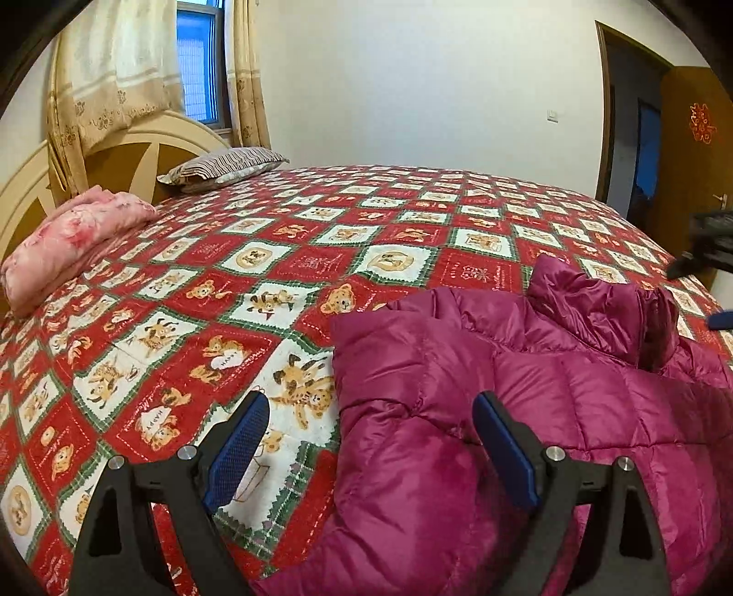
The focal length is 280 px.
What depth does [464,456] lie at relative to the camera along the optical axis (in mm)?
110

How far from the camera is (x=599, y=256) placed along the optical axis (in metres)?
0.339

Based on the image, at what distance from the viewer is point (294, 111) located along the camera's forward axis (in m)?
1.710

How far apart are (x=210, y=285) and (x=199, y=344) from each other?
0.110 metres

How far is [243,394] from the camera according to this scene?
172 mm

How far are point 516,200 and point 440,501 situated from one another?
72.1 cm

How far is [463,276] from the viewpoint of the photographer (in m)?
0.275

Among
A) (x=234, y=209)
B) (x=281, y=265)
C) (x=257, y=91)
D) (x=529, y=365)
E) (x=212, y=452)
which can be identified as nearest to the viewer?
(x=212, y=452)

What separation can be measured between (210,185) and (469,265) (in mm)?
1112

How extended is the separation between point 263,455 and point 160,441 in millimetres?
80

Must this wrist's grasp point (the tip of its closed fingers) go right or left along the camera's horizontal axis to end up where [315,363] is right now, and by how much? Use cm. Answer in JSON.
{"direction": "left", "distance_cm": 3.7}

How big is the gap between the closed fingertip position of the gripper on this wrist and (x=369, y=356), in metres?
0.022

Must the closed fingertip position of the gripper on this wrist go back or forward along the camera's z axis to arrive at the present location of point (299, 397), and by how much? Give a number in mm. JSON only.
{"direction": "forward", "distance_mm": 36}

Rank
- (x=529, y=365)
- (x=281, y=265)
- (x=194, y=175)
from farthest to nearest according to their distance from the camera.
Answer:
(x=194, y=175) > (x=281, y=265) > (x=529, y=365)

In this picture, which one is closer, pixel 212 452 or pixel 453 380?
pixel 212 452

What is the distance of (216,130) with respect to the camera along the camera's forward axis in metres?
1.260

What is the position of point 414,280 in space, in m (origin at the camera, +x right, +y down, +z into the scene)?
(0.044, -0.034, 0.271)

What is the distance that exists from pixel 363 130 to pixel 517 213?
1.699 meters

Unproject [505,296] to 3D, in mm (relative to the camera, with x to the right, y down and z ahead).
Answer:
(108, -15, 206)

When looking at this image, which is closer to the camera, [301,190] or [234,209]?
[234,209]

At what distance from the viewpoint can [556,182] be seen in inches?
60.90

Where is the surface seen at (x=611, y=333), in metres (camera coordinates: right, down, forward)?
(0.187, 0.014, 0.158)

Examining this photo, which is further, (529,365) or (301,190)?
(301,190)

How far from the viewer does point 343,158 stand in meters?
1.879

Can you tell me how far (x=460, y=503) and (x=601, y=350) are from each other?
0.161 meters

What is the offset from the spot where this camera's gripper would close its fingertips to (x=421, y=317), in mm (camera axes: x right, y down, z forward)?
(31, -34, 33)

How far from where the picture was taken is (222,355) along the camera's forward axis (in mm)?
206
